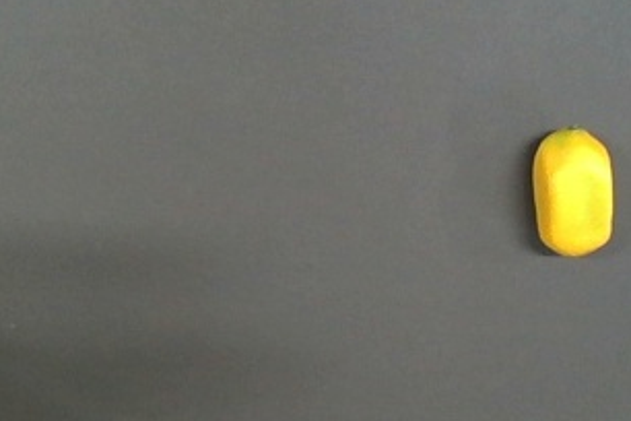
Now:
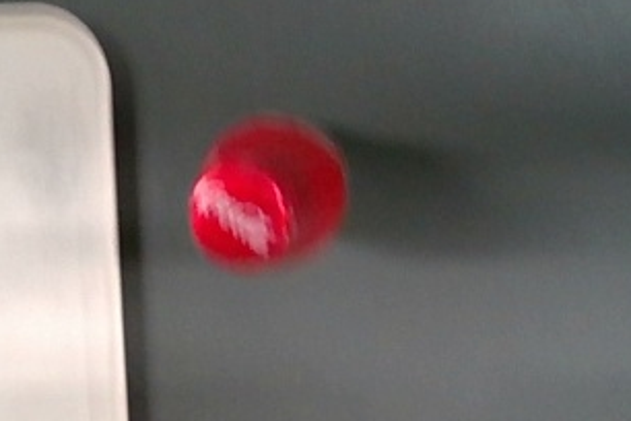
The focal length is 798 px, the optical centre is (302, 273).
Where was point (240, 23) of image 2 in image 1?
out of view
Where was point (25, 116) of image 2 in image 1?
out of view
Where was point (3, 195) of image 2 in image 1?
out of view
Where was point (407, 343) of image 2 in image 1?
out of view
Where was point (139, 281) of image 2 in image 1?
out of view
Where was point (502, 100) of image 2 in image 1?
out of view
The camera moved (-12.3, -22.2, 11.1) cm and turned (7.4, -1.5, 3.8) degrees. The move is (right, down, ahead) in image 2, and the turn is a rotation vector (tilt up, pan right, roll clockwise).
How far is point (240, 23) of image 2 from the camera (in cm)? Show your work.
Match in image 1: out of view, so can't triangulate
Depth by eye ~ 36.7 cm
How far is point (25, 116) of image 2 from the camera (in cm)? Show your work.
Match in image 1: out of view, so can't triangulate
Depth by eye ~ 37.8 cm
